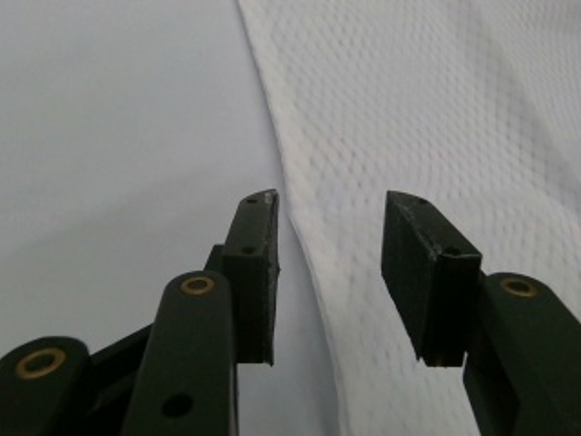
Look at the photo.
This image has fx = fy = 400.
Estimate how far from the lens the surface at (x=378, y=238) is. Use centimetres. 16.6
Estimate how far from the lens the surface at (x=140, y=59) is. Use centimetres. 16.5
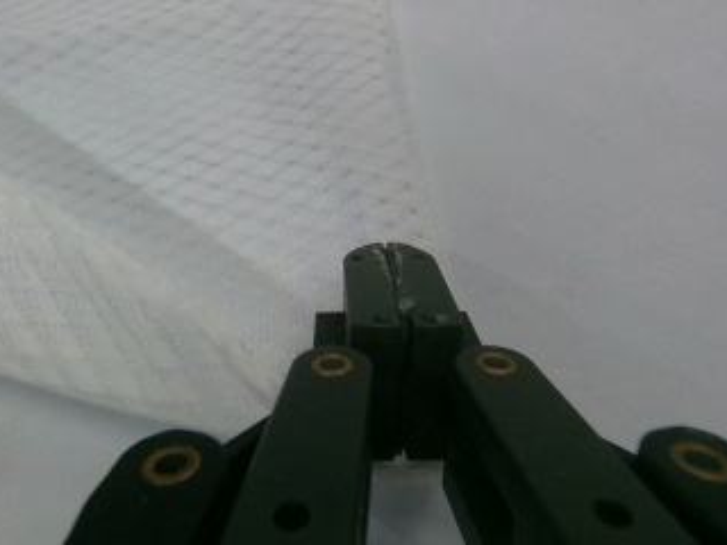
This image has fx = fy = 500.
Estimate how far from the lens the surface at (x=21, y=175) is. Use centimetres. 13.6
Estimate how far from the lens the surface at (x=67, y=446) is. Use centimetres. 10.7
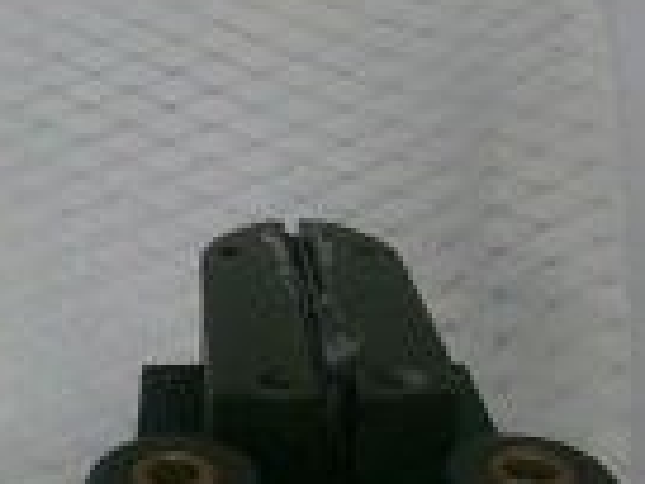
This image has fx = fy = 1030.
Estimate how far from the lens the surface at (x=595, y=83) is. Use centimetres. 16.4
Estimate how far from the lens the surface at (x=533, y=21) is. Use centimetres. 17.0
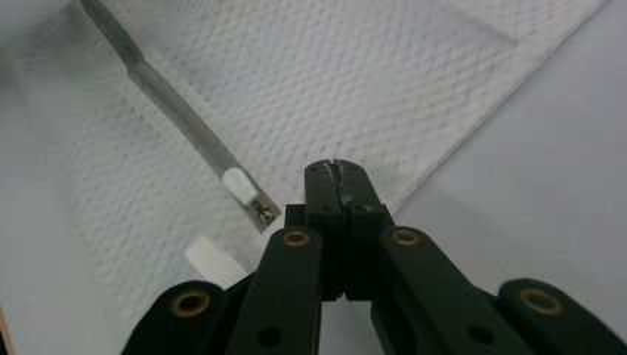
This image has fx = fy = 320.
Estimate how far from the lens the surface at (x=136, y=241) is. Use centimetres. 14.8
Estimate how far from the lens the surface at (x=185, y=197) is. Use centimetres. 15.2
